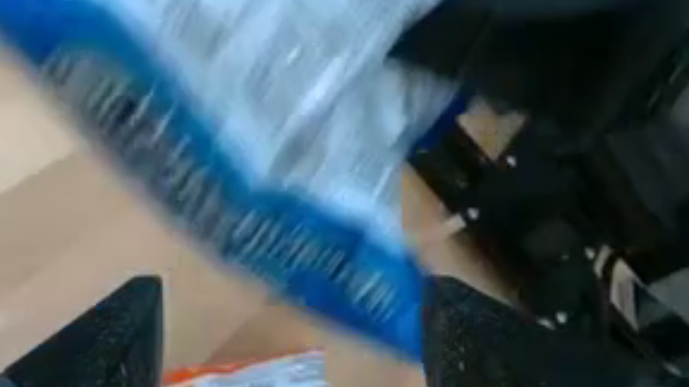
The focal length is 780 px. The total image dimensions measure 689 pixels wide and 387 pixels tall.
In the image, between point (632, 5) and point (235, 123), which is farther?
point (632, 5)

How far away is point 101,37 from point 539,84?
12.9 cm

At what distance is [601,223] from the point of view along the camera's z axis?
2.095 feet

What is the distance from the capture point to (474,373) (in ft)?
0.301

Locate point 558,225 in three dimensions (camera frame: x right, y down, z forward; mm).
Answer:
(165, 25, 646)

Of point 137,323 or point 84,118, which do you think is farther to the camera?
point 84,118

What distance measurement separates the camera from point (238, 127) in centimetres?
16.0

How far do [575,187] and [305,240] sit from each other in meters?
0.497

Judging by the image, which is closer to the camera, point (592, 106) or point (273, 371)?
point (592, 106)

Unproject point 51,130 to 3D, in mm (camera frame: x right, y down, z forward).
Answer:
(-171, -37, 431)

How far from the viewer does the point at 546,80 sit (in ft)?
0.736

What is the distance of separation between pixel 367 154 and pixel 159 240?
0.287 meters

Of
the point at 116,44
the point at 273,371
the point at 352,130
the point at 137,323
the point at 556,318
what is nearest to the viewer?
the point at 137,323

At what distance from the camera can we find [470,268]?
2.097 ft

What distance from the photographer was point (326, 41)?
16.1cm

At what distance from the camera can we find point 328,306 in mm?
201

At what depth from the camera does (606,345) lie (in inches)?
26.14

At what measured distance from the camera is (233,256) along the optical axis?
18.3 centimetres

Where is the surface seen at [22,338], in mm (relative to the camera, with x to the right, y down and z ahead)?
(-157, 71, 360)

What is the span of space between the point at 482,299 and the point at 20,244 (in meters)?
0.338

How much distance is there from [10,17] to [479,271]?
54.4cm

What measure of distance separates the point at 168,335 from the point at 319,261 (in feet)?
0.833

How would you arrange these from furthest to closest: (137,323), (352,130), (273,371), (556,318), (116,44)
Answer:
(556,318) > (273,371) > (352,130) > (116,44) > (137,323)
